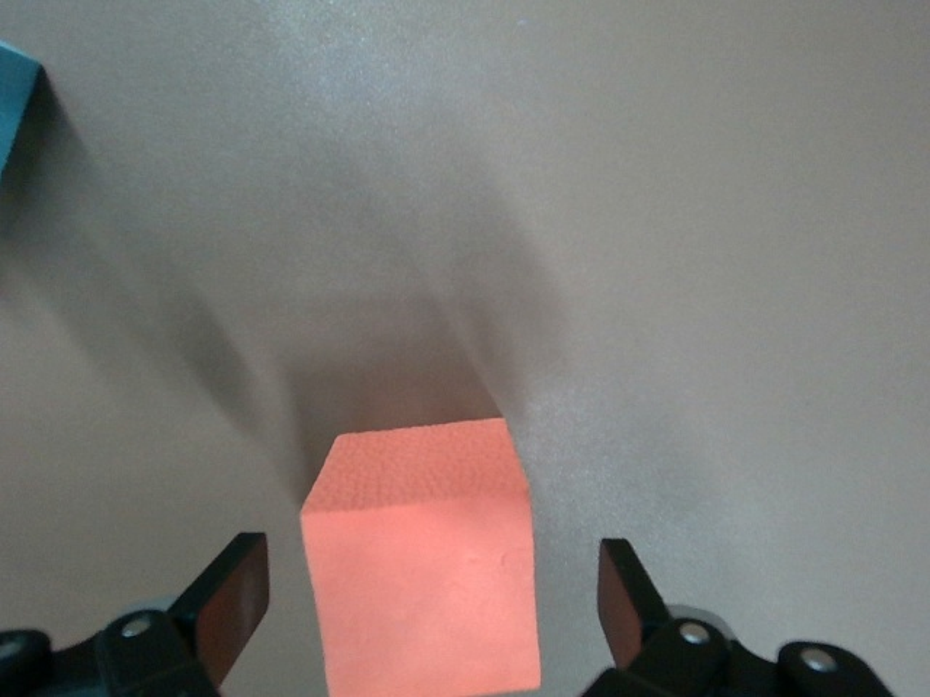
the orange block lateral displacement	Left by 0.2 centimeters.
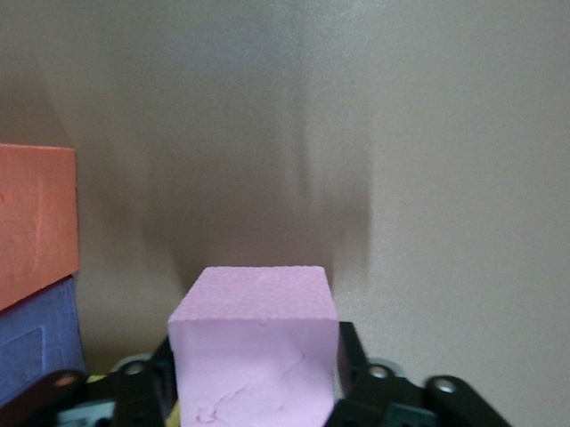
the pink block at (254,348) lateral displacement	Left by 0.1 centimeters.
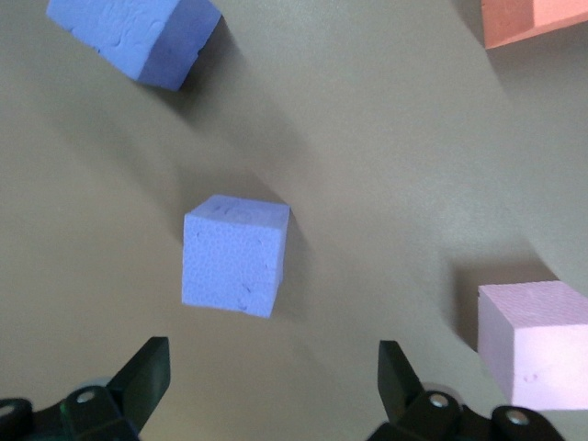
the purple block lateral displacement	Left by 2.8 centimeters.
